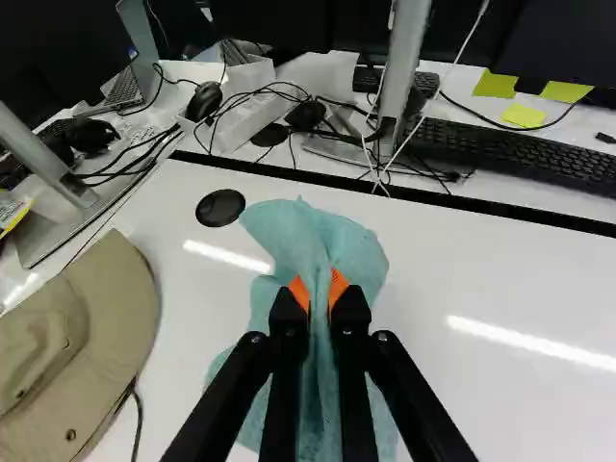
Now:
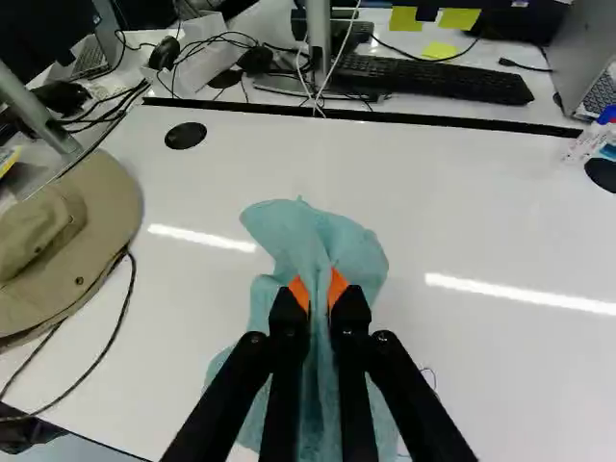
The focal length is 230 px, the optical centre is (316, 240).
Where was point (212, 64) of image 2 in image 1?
[256, 118]
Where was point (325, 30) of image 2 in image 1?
[403, 98]
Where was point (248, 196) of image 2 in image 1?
hidden
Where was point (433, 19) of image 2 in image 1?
[538, 93]
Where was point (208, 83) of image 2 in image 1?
[250, 139]
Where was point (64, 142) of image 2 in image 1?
[81, 197]
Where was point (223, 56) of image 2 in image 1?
[270, 110]
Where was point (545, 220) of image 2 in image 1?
out of view
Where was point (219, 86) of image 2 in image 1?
[263, 144]
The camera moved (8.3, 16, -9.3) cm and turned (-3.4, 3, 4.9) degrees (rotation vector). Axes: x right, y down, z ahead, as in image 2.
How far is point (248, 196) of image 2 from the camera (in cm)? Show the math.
Match in image 1: hidden, so can't triangulate
Depth ≈ 40.3 cm
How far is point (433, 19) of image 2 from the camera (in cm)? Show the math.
Match in image 1: (538, 93)
Lens distortion: too large to triangulate
Depth ≈ 45.9 cm
